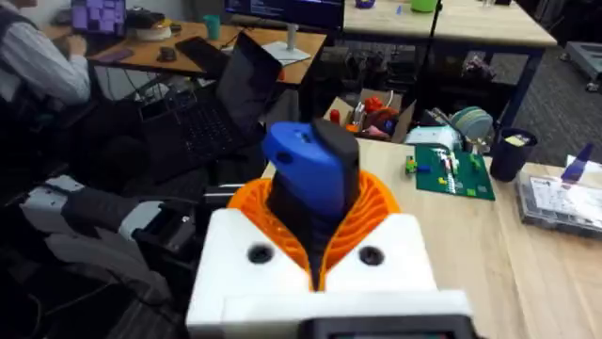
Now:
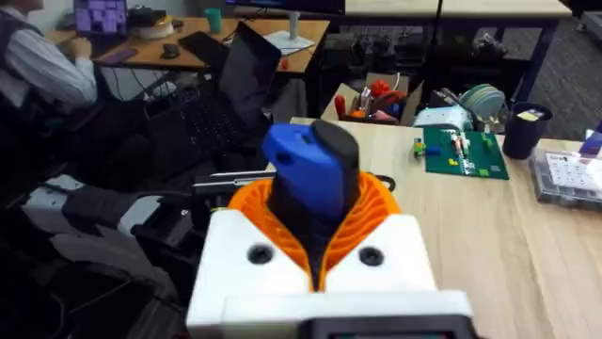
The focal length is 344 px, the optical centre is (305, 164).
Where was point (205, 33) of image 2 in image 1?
[203, 39]
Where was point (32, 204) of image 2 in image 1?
[31, 204]
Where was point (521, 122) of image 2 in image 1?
[508, 146]
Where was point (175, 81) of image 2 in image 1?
[168, 83]
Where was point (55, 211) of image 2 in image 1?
[54, 211]
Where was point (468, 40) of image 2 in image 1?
[459, 62]
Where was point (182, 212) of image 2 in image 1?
[184, 218]
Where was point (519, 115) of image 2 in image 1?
[507, 139]
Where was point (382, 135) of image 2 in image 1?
[375, 150]
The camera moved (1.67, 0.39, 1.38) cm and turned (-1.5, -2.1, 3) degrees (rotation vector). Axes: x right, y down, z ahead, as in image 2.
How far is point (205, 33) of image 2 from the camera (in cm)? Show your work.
In image 1: (203, 39)
Lens distortion: small
With the camera's turn undone = (203, 39) rotated by (1.5, 2.1, -3) degrees = (209, 35)
Parallax in x = 209 - 205 = 4 px, too small to triangulate
Depth by eye ≈ 182.0 cm
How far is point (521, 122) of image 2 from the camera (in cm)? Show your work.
In image 1: (508, 146)
Lens distortion: small
With the camera's turn undone = (508, 146) rotated by (1.5, 2.1, -3) degrees = (524, 125)
Parallax in x = 524 - 521 = 3 px, too small to triangulate
Depth by eye ≈ 71.8 cm
